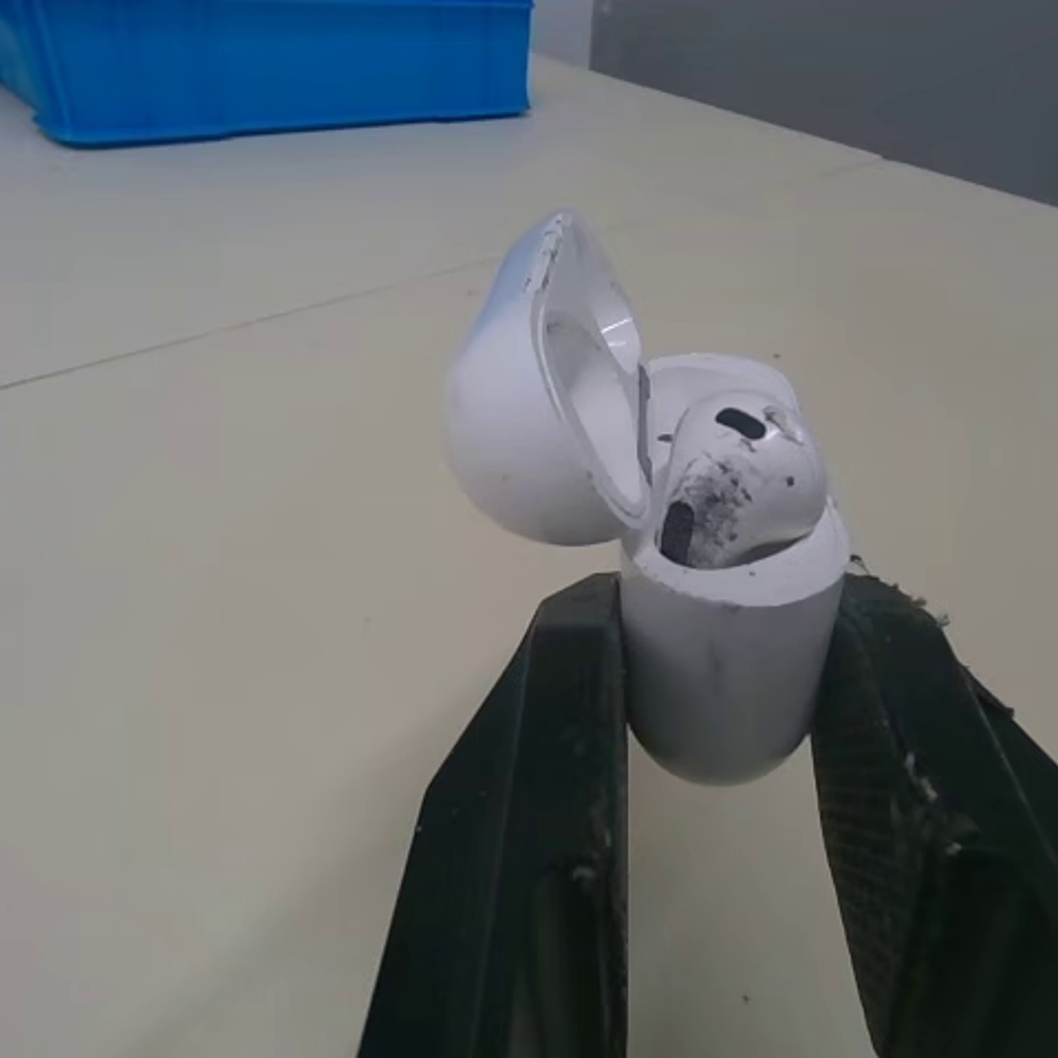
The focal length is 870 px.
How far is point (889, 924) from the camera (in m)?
0.067
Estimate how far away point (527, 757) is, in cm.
6.4
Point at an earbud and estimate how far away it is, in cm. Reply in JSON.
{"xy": [743, 490], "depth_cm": 7.1}
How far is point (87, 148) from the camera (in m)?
0.444
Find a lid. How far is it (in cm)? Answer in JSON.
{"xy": [547, 384], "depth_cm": 6.6}
